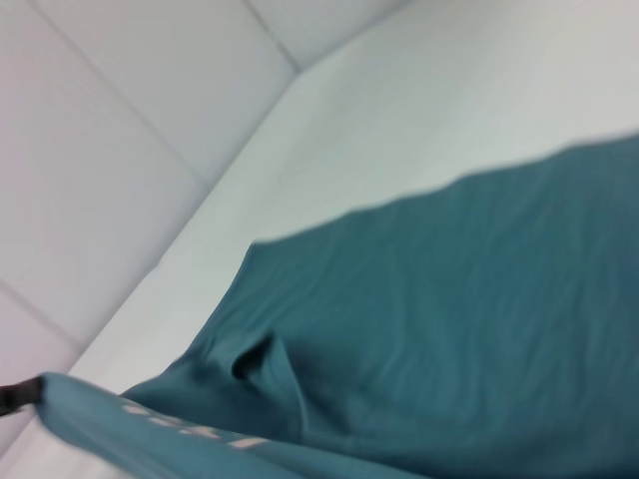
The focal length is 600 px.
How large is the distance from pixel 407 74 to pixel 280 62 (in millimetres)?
566

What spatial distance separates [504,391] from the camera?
33.2cm

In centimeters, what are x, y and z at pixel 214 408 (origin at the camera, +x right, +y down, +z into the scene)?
(-9.4, 14.0, 51.3)

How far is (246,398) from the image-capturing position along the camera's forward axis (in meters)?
0.499

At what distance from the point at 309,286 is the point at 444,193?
15.5 cm

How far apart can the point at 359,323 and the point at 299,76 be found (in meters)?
1.002

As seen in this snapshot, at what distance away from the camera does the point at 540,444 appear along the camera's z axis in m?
0.296

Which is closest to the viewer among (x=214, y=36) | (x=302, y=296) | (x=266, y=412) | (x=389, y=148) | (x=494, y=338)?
(x=494, y=338)

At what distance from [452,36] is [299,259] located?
0.412 m

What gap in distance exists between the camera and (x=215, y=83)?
4.057 ft

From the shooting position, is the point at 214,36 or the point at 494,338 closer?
the point at 494,338

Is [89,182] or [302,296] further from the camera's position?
[89,182]

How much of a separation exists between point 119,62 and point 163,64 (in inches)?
3.40

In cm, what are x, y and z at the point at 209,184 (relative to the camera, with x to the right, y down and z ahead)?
(-22.9, -11.6, 119.7)

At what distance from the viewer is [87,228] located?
3.358 ft

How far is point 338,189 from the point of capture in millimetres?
722

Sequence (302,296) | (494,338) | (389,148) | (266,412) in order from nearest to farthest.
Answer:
(494,338) < (266,412) < (302,296) < (389,148)

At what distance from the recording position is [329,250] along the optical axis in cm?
61.2

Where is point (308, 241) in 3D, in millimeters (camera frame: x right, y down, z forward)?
(-19, -1, 667)

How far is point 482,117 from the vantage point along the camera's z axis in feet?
1.960

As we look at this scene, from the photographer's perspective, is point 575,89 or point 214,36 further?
point 214,36

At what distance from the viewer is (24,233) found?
957 mm

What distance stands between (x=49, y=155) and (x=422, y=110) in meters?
0.635
